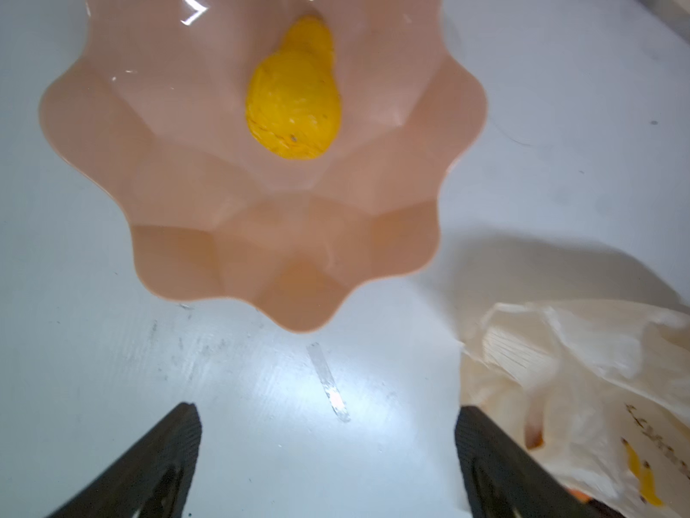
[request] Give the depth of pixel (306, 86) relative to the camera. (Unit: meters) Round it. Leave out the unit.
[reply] 0.17
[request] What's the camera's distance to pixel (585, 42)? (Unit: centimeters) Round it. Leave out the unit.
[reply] 27
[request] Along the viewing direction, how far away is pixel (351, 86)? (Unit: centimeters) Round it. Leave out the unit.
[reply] 22
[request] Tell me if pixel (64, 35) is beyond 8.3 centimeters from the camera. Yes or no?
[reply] Yes
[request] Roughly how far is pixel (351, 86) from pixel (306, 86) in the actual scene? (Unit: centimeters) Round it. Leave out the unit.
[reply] 6
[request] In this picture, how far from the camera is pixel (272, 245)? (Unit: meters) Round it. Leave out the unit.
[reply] 0.22
